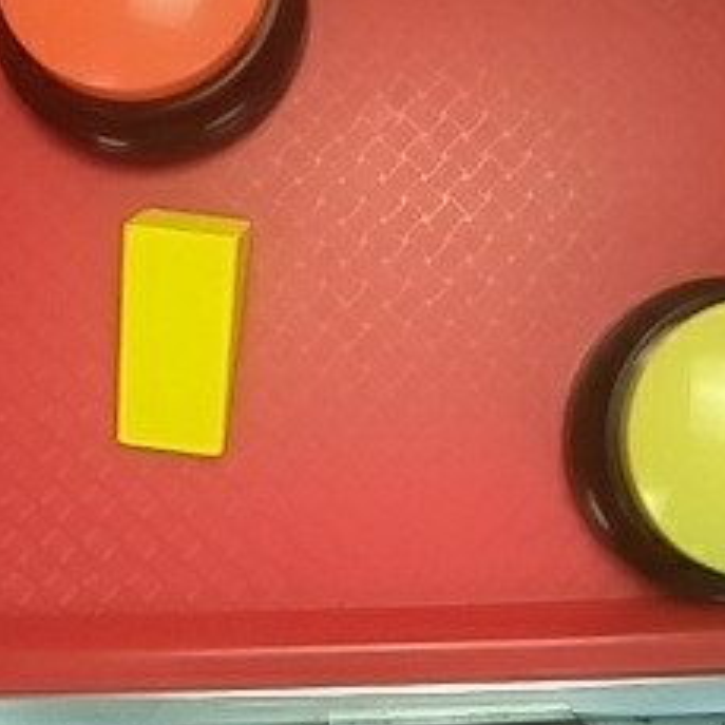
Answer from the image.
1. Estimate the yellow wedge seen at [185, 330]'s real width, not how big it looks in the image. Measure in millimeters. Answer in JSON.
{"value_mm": 30}
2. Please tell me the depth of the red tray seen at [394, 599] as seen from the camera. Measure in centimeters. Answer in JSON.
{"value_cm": 28.3}
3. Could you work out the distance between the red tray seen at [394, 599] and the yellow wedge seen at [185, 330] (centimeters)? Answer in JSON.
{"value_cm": 9.1}
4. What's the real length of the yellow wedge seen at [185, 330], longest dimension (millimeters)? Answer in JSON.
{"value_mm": 61}
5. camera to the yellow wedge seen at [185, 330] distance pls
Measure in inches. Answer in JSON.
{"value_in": 10.8}
